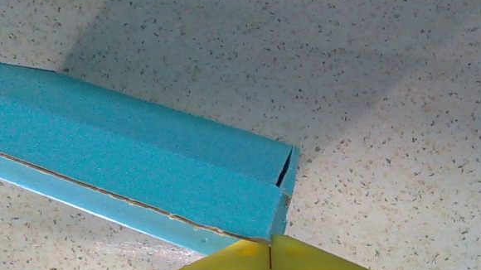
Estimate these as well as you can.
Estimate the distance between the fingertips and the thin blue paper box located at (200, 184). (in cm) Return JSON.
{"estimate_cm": 3.3}

